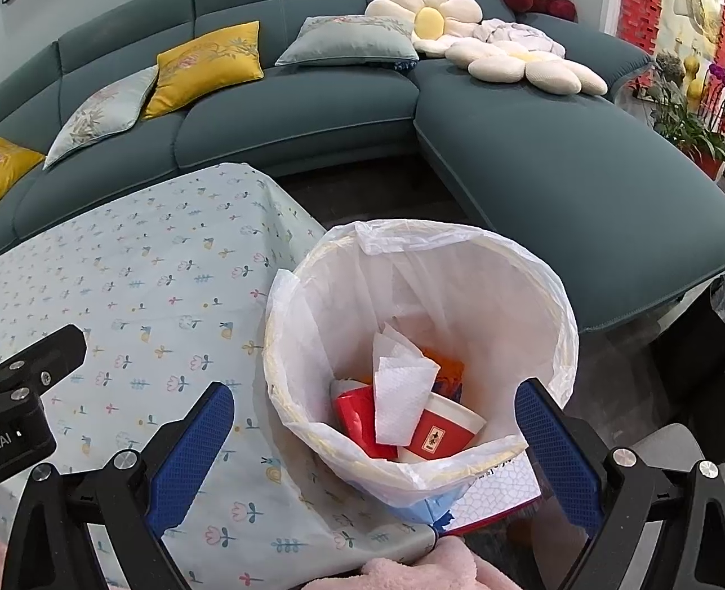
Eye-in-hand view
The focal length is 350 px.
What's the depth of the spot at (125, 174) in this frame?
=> Approximately 780 millimetres.
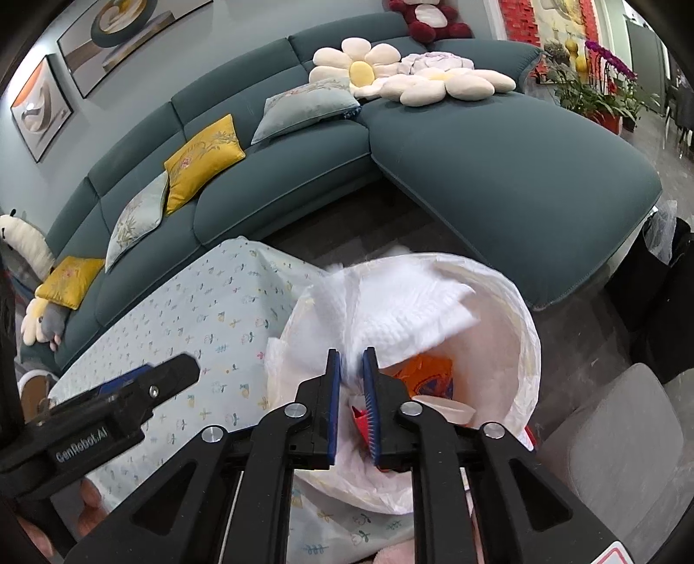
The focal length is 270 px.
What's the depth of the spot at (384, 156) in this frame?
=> Approximately 732 millimetres.
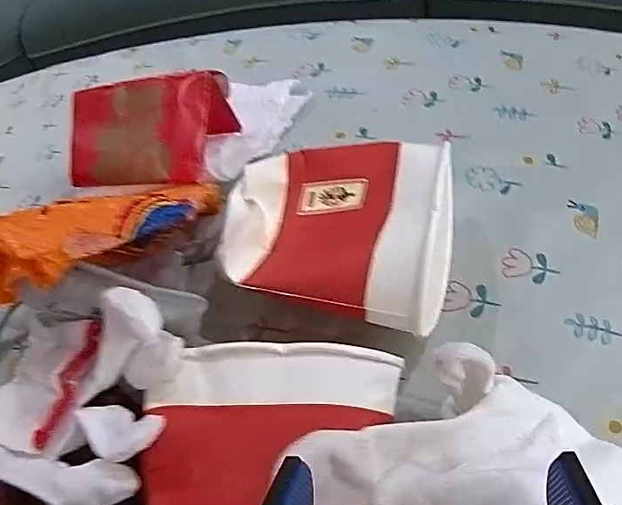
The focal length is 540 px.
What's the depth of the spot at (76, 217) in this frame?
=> Approximately 171 millimetres.
